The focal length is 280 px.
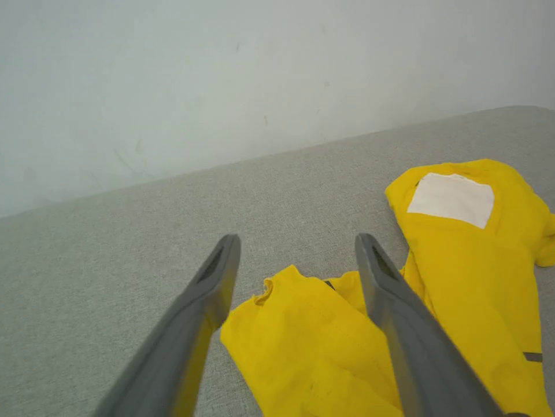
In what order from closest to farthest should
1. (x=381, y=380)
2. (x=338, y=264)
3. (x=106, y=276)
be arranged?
1. (x=381, y=380)
2. (x=338, y=264)
3. (x=106, y=276)

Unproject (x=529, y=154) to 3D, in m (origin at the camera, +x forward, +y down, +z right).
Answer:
(0.350, -0.074, 0.345)

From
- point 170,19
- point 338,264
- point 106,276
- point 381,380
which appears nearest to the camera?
point 381,380

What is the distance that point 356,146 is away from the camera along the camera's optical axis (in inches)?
15.74

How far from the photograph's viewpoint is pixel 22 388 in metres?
0.205

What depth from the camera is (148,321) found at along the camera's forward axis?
0.227 metres

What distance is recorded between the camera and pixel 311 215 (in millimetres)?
294

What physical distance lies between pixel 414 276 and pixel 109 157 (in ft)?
1.531

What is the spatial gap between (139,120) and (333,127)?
35.4 centimetres

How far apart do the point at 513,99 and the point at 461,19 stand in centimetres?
30.0

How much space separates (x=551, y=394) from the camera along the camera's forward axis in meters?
0.164

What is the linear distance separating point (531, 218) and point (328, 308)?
185mm

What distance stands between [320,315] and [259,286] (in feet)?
0.190

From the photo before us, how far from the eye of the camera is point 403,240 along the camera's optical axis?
0.841ft

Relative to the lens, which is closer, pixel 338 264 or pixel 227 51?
pixel 338 264

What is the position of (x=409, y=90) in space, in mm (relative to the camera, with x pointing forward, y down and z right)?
(567, -248, 276)

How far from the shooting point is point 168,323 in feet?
0.230

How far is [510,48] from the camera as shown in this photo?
546mm

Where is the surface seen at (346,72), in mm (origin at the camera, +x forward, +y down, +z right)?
(516, -253, 127)

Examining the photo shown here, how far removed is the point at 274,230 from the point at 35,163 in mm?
403

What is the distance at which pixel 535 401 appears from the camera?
0.454 feet

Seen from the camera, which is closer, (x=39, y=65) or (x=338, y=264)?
(x=338, y=264)

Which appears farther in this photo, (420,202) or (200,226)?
(200,226)
